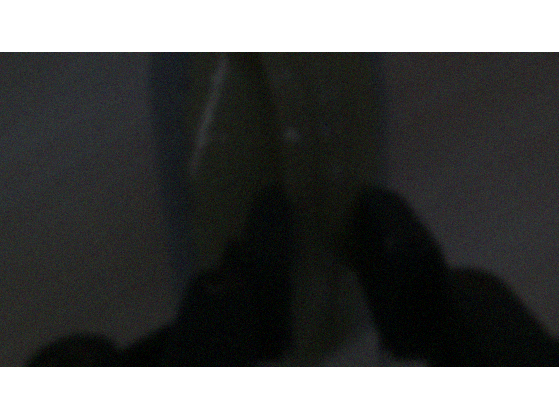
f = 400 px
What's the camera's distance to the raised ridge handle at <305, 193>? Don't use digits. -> Eleven centimetres.
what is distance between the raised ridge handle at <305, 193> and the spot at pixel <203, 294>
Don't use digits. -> Five centimetres.
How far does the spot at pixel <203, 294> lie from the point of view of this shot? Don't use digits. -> Seven centimetres.
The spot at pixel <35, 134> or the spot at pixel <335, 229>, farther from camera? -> The spot at pixel <35, 134>.
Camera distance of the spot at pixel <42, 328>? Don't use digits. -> Seventeen centimetres.
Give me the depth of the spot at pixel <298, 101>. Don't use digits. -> Ten centimetres.
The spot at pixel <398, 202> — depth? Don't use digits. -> Ten centimetres.
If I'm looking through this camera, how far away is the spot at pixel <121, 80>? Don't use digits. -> Fifteen centimetres.
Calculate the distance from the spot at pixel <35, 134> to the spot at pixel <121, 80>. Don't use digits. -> Four centimetres.
